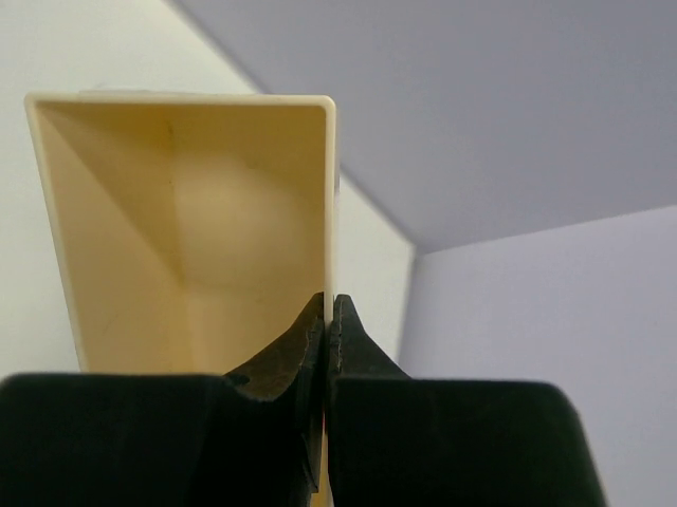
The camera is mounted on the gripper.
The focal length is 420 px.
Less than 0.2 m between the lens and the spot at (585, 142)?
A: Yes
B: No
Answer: B
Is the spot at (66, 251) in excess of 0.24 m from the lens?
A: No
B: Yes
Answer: A
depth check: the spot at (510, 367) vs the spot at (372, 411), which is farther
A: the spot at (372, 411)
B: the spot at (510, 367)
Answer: B
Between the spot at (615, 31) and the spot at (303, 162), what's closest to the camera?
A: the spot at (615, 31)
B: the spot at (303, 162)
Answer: B
